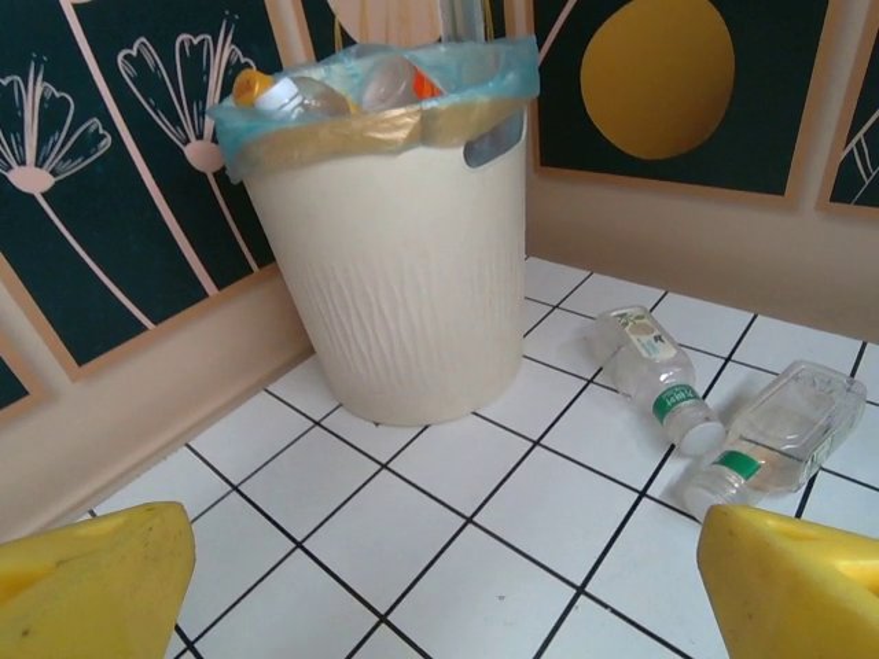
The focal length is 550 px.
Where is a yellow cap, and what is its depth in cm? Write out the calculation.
Position in the image: (252, 83)
Opposite edges: (233, 101), (261, 73)
Apparent span = sqrt((261 - 233)^2 + (101 - 73)^2) = 40 px
Physical span ≈ 3.0 cm
Distance = focal length * physical span / apparent span = 550 * 3.0 / 40 = 41.2 cm
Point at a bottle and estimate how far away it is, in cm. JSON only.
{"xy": [806, 411], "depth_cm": 40.3}
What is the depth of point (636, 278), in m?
0.758
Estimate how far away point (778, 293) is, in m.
0.639
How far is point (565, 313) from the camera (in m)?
0.653
